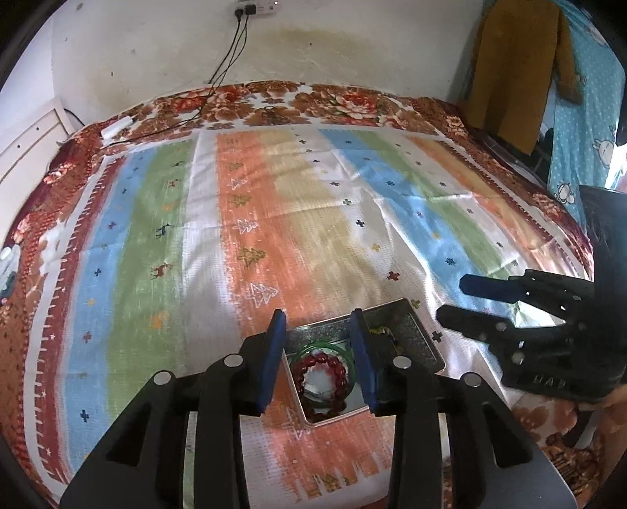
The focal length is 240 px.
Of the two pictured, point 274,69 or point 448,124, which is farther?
point 448,124

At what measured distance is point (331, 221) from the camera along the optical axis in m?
0.41

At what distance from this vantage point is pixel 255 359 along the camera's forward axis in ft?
0.26

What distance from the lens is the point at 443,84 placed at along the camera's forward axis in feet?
3.12

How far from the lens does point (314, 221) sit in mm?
401

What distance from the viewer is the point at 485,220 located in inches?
19.42

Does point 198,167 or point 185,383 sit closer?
point 185,383

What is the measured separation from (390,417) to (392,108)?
1.09m

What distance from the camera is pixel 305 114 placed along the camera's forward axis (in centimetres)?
75.3

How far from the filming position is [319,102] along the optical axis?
2.649ft

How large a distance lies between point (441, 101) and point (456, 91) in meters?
0.25

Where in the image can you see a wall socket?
[255, 6]

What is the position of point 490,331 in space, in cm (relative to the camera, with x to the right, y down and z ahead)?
(9.9, 4.2, 10.7)

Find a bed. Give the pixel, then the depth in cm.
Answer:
[274,195], 43.6 cm

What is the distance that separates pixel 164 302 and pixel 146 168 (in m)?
0.41

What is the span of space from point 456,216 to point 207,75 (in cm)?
102.6

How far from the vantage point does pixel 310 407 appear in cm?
21.4

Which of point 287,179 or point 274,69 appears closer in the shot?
point 287,179

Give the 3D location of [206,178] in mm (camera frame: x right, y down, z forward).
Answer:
(-235, -169, 452)
